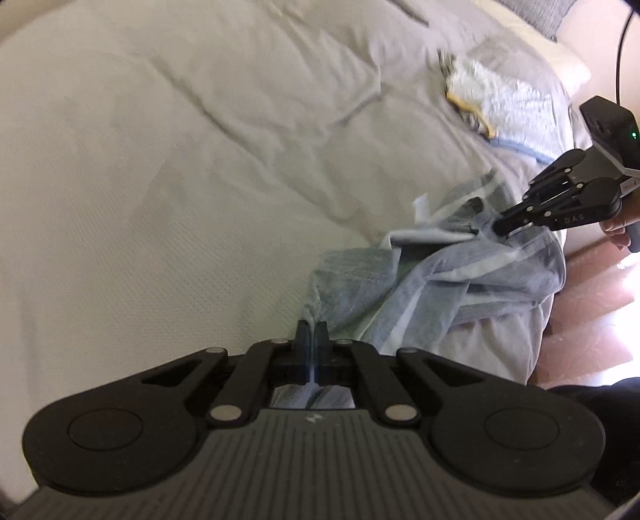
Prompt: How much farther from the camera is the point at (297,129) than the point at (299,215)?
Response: 6.2cm

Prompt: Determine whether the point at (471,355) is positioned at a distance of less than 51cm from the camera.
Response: Yes

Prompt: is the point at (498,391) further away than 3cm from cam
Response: Yes

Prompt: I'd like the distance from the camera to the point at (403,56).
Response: 45.2cm

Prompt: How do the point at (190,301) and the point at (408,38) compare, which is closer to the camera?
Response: The point at (190,301)

